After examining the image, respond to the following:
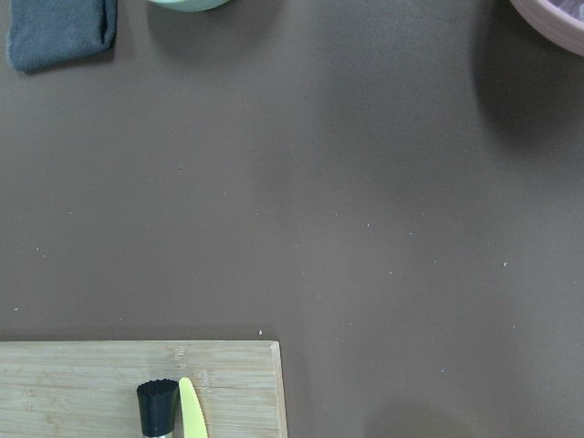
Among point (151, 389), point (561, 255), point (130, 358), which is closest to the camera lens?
point (561, 255)

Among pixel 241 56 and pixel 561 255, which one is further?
pixel 241 56

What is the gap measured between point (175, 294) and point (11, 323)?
0.202 meters

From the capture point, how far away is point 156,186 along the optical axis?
15.11 inches

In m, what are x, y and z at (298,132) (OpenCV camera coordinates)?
(0.005, -0.069, 0.342)

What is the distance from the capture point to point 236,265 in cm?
35.8

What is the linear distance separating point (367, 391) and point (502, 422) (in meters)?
0.094

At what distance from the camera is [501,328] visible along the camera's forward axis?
294 mm

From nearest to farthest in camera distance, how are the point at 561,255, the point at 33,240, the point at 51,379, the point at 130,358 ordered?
the point at 561,255 → the point at 130,358 → the point at 51,379 → the point at 33,240

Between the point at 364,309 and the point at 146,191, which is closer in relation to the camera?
the point at 364,309

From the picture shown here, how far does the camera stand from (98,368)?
38.1 cm

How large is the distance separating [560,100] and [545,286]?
12.6 cm

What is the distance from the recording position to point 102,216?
0.402 m

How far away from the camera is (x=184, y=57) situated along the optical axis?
0.376m

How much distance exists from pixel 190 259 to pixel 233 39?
194 mm

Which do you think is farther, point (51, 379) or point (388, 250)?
point (51, 379)

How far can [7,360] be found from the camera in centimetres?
41.5

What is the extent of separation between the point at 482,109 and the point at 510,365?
180 millimetres

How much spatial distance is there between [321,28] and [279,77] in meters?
0.050

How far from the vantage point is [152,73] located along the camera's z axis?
38.6 cm

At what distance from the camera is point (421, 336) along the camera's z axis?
1.019 ft

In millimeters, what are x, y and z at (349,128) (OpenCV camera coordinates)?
(44, -70, 329)

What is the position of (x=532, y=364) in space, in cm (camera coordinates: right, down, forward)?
(16.4, 10.0, 28.8)
